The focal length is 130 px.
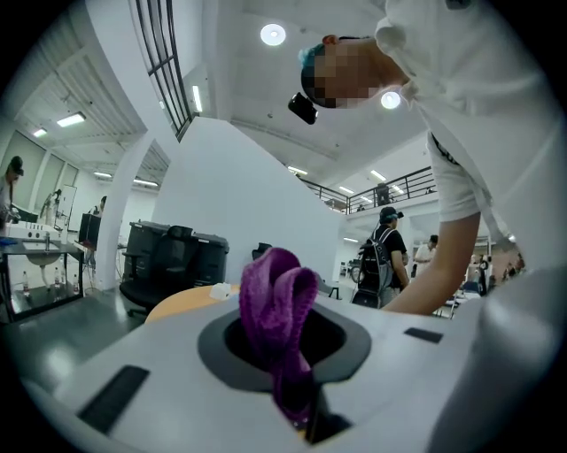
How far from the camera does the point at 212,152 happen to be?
7.510ft

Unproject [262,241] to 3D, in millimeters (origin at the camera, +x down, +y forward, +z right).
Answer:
(298, 2496, -366)

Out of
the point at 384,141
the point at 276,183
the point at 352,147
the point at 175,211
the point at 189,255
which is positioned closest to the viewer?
the point at 189,255

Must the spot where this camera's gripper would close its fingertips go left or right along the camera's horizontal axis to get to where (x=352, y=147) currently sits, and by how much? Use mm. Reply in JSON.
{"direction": "right", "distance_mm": 3113}

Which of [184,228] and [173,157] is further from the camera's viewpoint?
[173,157]

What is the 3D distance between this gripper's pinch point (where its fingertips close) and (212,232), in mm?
2417

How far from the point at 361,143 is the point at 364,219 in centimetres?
334.8

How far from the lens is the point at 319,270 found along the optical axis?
9.738 feet

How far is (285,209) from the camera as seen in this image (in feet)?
8.959

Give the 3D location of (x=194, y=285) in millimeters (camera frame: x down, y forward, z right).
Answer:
(739, 1410, -1090)

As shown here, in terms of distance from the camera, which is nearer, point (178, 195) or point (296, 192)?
point (178, 195)

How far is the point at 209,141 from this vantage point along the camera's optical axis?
2286 millimetres

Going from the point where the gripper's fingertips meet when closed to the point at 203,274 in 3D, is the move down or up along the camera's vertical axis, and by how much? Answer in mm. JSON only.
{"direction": "down", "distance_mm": 552}

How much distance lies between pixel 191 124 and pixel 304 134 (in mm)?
4502

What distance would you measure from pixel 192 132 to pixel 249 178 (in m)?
1.693

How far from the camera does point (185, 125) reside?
7.118 ft

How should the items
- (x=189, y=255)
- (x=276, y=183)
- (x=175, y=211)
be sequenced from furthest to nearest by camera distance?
(x=276, y=183) > (x=175, y=211) > (x=189, y=255)

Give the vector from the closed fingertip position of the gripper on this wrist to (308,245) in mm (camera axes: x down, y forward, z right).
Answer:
(374, 2787, 585)

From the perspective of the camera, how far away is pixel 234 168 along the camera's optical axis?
7.917 ft

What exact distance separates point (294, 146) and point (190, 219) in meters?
5.726

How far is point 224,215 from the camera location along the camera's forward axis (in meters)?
2.284

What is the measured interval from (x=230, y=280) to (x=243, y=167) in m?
2.172

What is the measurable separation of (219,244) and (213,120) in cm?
284.0

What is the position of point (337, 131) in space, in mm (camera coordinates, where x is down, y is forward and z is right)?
(-3870, 4515, 2238)

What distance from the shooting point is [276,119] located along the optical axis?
15.005 ft

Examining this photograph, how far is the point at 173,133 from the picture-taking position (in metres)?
1.727

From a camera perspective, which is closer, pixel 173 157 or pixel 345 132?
pixel 173 157
